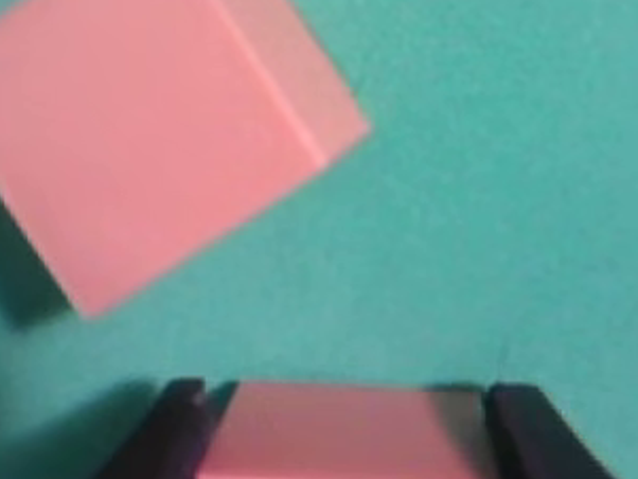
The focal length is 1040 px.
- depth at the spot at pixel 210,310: 13.7 centimetres
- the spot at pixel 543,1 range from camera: 11.9 centimetres
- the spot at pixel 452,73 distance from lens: 12.3 centimetres
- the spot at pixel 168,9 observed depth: 9.8 centimetres
